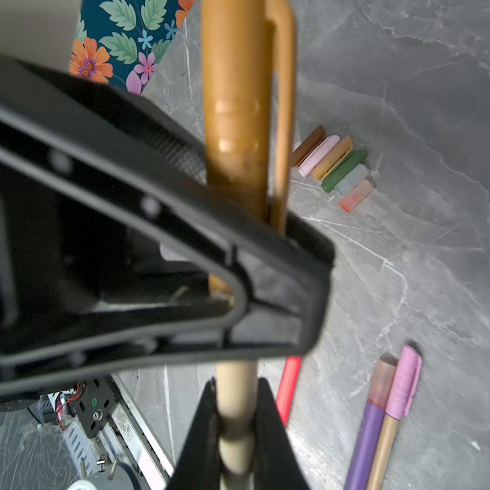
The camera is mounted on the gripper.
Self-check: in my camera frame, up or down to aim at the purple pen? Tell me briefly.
I'd say down.
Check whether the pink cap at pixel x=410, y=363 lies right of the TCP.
Yep
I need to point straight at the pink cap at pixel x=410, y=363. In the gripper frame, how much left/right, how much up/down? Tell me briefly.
Move the gripper 6.2 in right and 4.5 in down.
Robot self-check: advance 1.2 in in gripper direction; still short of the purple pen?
Yep
